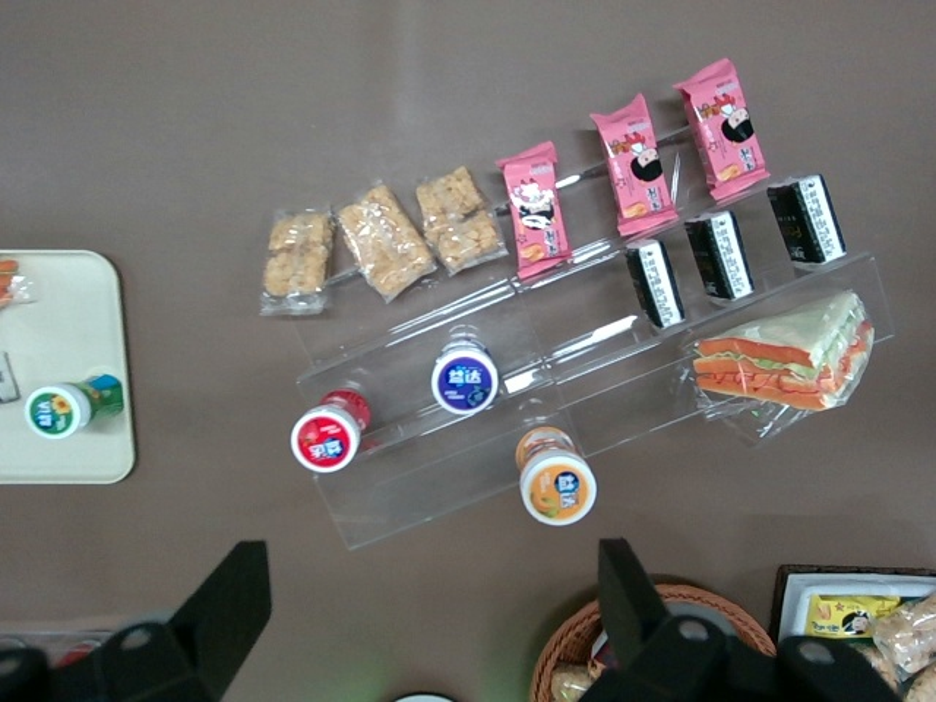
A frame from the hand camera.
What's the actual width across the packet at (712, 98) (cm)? 5.3
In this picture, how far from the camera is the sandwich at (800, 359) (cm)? 38.5
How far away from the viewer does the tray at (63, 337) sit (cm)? 62.6
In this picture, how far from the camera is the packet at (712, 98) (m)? 0.535
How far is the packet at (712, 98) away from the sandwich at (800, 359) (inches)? 11.4
